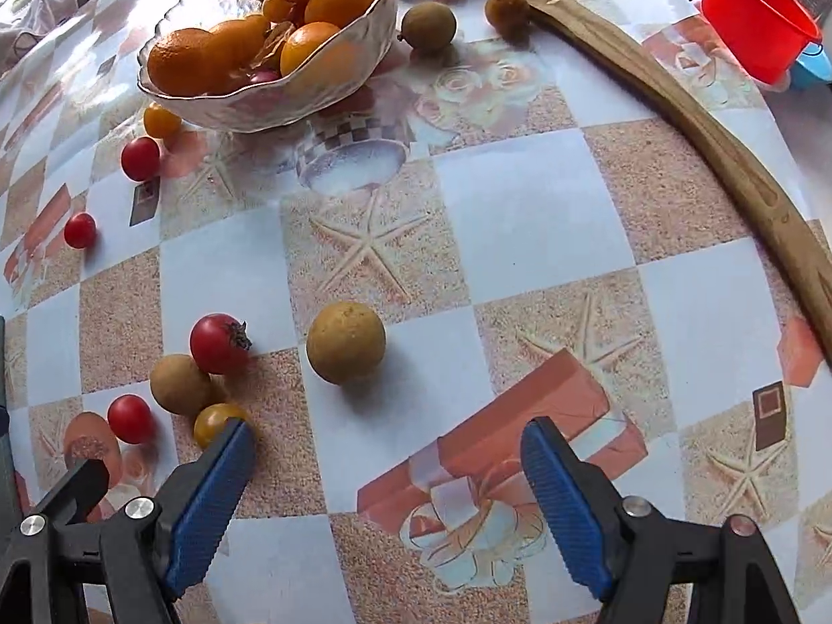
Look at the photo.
Question: Planning a pinch grasp: is the tan fruit at pixel x=345, y=341 narrower than the 10 mm finger gap?
Answer: no

Question: What's the distance between the tan fruit at pixel x=345, y=341 and the long wooden strip at pixel x=692, y=127? No need to be exact.
Answer: 169 mm

